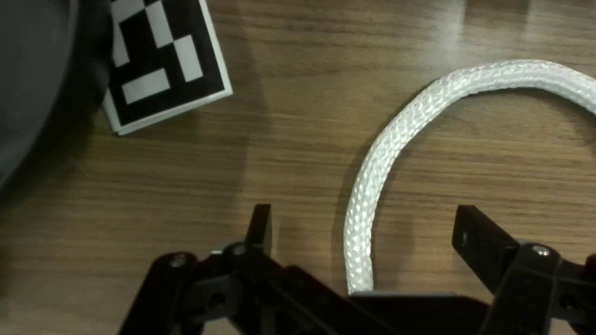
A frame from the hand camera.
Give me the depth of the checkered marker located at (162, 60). 0.150 m
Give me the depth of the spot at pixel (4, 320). 0.177 m
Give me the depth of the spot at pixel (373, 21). 0.175 m
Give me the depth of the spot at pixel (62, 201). 0.174 m
